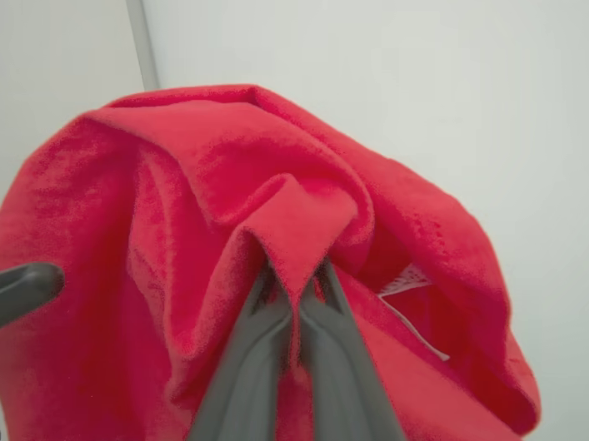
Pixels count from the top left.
Estimate depth: point column 420, row 26. Answer in a sentence.
Answer: From the lens, point column 420, row 26 is about 48.0 centimeters away.
Tell me: point column 174, row 76 or point column 465, row 151, which is nearer the camera? Answer in a sentence.
Answer: In the depth comparison of point column 174, row 76 and point column 465, row 151, the closer one is point column 465, row 151.
Distance from camera: which is greater, point column 536, row 136 or point column 410, row 136? Answer in a sentence.
Answer: Depth comparison of point column 536, row 136 and point column 410, row 136: the farther is point column 410, row 136.
Between point column 11, row 236 and point column 98, row 45, what's closest to the camera? Answer in a sentence.
Answer: Looking at point column 11, row 236 and point column 98, row 45, the camera sits closer to point column 11, row 236.
how far away is point column 410, row 136 from point column 98, row 45
Answer in a sentence.
Answer: The direct distance between point column 98, row 45 and point column 410, row 136 works out to 51.7 centimeters.
